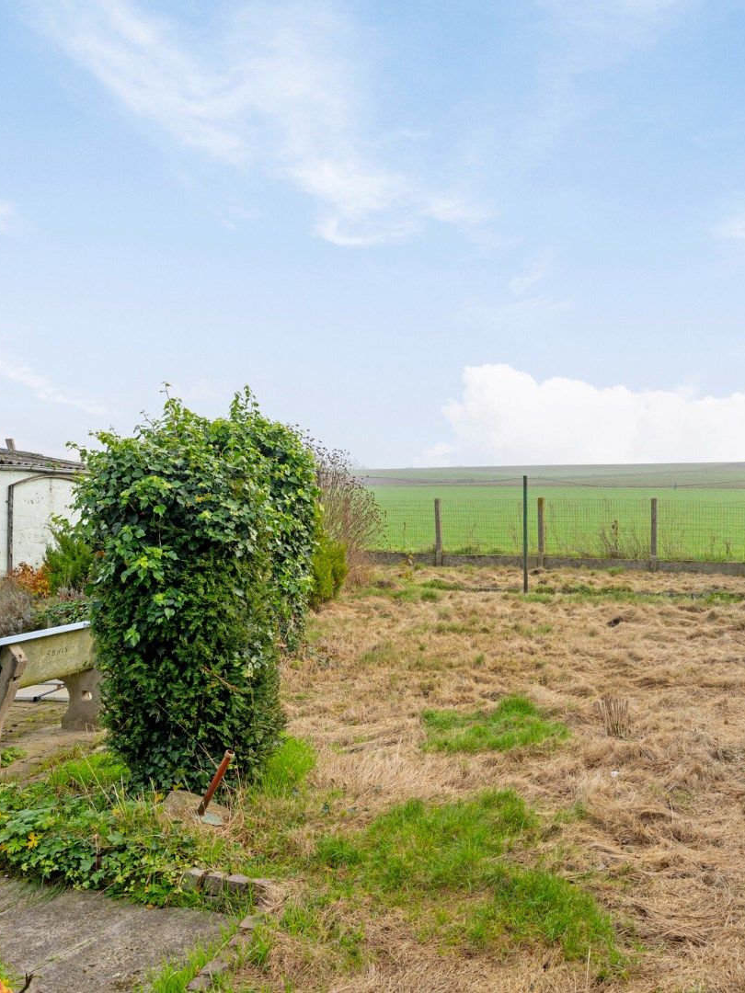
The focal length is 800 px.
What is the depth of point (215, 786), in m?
4.055
